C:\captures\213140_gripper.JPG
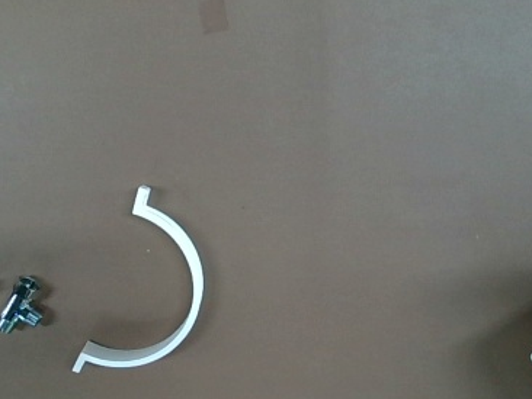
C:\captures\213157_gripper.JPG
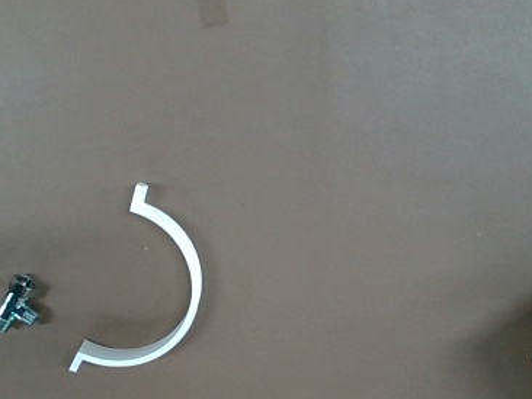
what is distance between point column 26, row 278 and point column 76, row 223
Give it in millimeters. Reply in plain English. roughly 75 millimeters
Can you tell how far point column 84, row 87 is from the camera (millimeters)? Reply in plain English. Looks like 504 millimeters.
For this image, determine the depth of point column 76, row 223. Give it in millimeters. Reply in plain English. Around 520 millimeters.
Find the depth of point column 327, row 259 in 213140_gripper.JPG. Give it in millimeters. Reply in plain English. Its depth is about 542 millimeters.
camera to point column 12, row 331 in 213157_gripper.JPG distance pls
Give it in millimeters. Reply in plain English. 531 millimeters or so.
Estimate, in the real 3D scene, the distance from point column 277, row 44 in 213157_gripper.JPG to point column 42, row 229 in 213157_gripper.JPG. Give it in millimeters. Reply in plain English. Close to 277 millimeters.
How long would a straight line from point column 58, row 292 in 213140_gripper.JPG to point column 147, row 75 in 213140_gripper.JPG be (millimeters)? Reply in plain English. The distance is about 227 millimeters.
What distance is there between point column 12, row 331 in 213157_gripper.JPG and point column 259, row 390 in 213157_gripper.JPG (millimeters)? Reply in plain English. ~254 millimeters
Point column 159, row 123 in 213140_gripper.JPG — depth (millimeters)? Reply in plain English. The depth is 520 millimeters.
